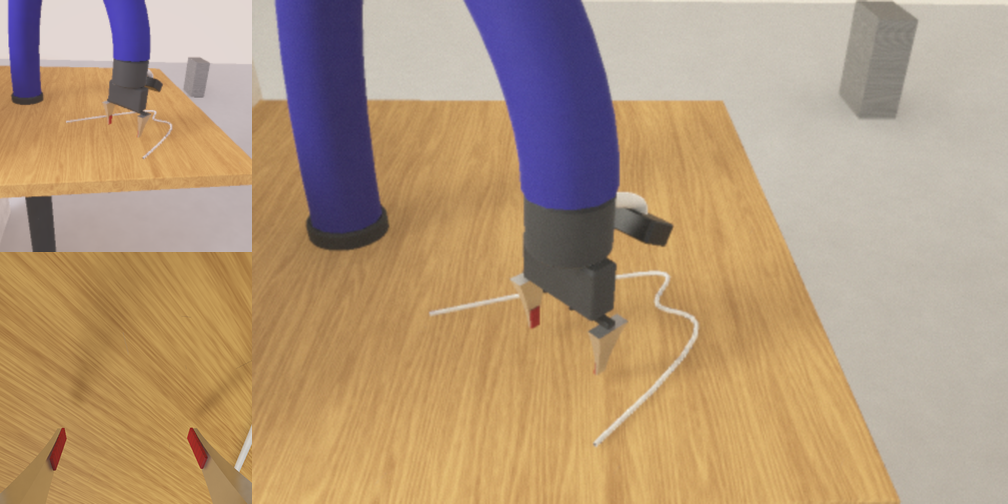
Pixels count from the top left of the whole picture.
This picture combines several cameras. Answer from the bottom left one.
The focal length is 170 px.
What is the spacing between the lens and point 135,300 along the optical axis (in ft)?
0.270

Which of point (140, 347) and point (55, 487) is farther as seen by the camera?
point (55, 487)

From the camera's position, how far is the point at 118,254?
0.073 meters

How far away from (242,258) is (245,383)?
0.069 metres

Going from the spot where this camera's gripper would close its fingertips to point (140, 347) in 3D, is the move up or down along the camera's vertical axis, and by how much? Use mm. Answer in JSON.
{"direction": "up", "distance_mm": 55}

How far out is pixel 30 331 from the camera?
0.090 metres

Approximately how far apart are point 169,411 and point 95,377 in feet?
0.185

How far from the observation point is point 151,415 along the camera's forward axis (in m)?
0.120

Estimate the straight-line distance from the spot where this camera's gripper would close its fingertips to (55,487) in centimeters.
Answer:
11.7

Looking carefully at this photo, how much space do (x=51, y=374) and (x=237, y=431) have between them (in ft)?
0.456

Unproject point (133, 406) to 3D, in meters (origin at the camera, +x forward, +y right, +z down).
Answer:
(0.116, 0.005, 0.019)

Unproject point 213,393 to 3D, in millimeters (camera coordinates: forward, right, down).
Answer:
(110, 57, 10)

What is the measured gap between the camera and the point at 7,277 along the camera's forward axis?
7.8cm

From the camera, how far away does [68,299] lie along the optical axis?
82mm

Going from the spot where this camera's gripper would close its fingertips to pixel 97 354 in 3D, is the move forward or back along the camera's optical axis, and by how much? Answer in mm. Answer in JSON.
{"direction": "back", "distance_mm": 18}

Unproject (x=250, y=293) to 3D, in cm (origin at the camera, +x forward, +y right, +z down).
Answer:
(8.1, 5.9, -4.0)

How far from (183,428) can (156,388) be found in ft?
0.140

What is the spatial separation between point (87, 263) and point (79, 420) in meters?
0.097

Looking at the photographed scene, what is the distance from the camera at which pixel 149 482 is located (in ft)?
0.537

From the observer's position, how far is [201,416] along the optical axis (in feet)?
0.395

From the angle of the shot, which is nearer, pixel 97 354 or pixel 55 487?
pixel 97 354

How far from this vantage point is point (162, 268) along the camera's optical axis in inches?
2.99

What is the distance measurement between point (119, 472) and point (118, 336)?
127mm
